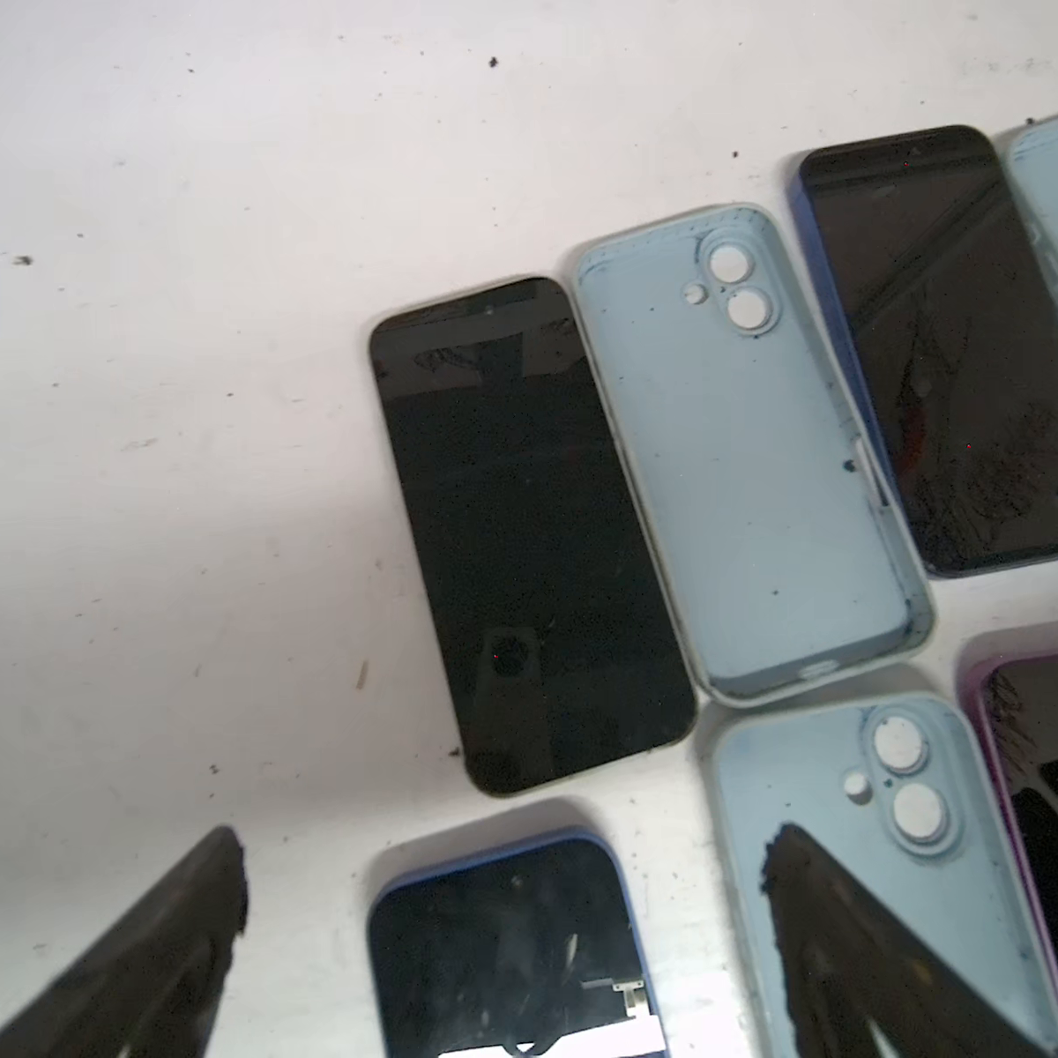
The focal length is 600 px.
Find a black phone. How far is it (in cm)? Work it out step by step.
Location: (925, 270)
Opposite edges: (876, 139), (1032, 561)
Size in the image = √((1032 − 876)² + (561 − 139)²) = 450 px
Physical size ≈ 14.7 cm
Depth = focal length × physical size / size in the image = 600 × 14.7 / 450 = 19.6 cm
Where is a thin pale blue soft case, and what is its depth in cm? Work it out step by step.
Location: (790, 567)
Opposite edges: (676, 219), (826, 679)
Size in the image = √((826 − 676)² + (679 − 219)²) = 484 px
Physical size ≈ 15.3 cm
Depth = focal length × physical size / size in the image = 600 × 15.3 / 484 = 19.0 cm
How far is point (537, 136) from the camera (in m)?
0.229
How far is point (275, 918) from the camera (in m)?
0.168
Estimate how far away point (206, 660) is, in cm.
18.5
